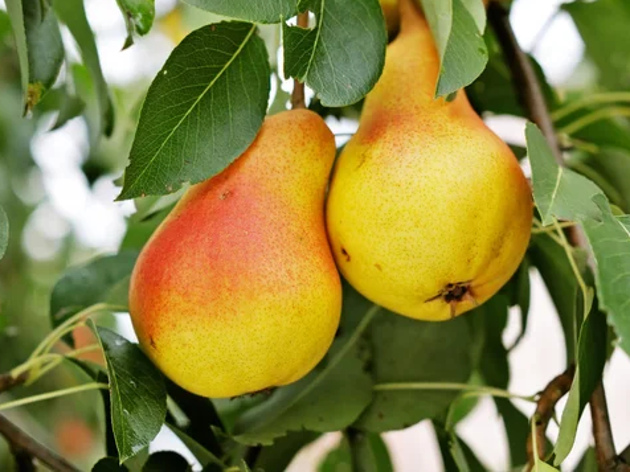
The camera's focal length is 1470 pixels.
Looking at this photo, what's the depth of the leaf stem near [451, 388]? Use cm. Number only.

53

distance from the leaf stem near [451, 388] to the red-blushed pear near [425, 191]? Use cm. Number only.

11

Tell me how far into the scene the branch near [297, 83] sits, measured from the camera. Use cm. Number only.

51

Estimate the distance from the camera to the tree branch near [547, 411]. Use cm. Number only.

48

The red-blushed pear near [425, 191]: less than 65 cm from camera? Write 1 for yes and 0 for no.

1

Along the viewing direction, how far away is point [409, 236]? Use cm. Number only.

44

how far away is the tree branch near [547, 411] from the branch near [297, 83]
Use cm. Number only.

14

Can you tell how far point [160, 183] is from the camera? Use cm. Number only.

46

